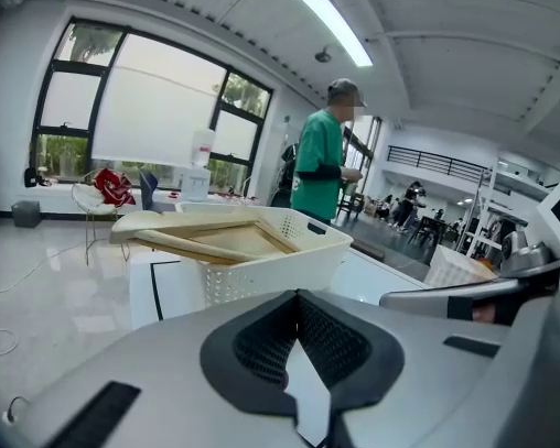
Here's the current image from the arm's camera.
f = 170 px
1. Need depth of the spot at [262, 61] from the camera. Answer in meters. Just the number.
1.975
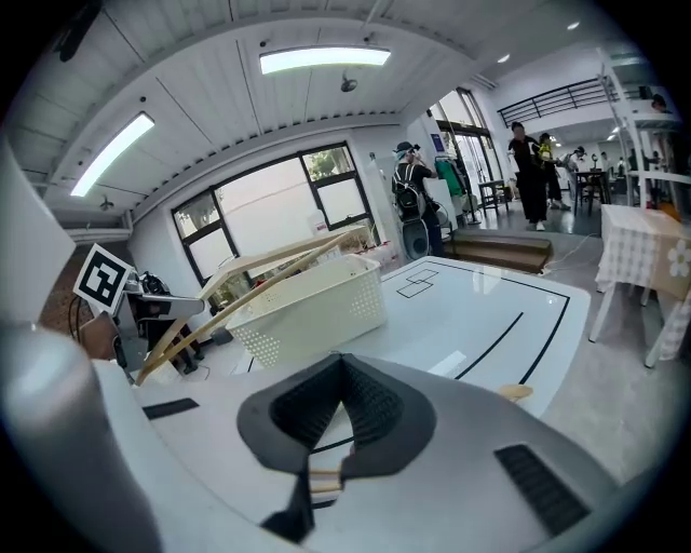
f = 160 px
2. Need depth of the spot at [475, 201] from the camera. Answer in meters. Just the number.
3.011
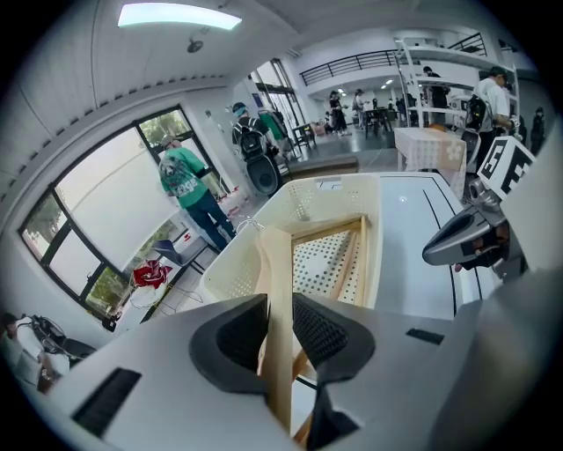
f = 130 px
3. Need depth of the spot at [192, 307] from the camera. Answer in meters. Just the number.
1.361
